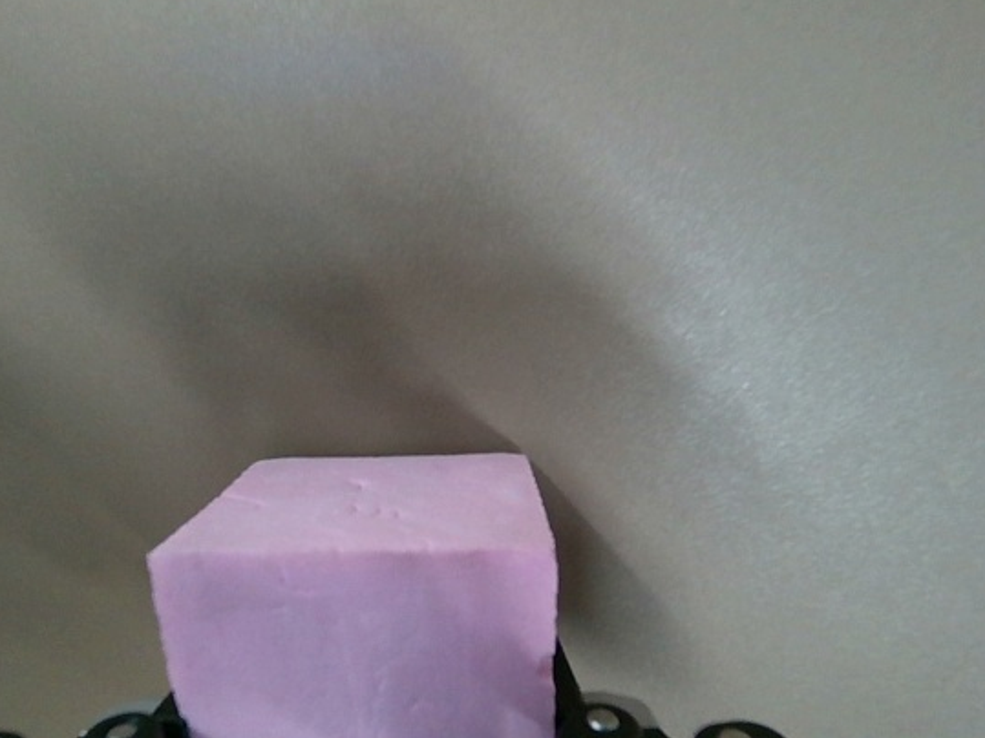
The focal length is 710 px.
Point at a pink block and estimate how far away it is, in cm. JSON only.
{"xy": [355, 609], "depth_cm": 10.7}
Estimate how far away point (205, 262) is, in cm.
17.1
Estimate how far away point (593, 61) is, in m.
0.151
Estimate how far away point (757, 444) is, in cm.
15.6
